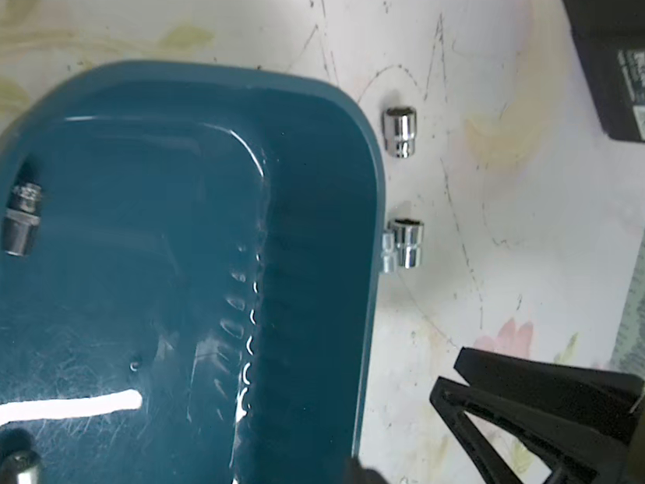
Input: What depth would a depth sensor at the camera report for the surface at (x=287, y=353)?
A: 27.4 cm
B: 14.7 cm
C: 7.8 cm
Output: A: 27.4 cm
Input: Work out how far the surface at (x=326, y=159) is from the surface at (x=558, y=41).
A: 86.0 cm
B: 51.6 cm
C: 30.9 cm
Output: C: 30.9 cm
Input: Camera distance of the surface at (x=326, y=159)?
A: 75.2 cm
B: 42.5 cm
C: 24.0 cm
Output: C: 24.0 cm
Input: How far is the surface at (x=273, y=9) from me, looking through this camera?
A: 25.6 cm
B: 52.4 cm
C: 36.6 cm
Output: A: 25.6 cm
Input: Tell me the distance from the viewpoint to the surface at (x=558, y=41).
A: 78.6 cm
B: 46.7 cm
Output: B: 46.7 cm
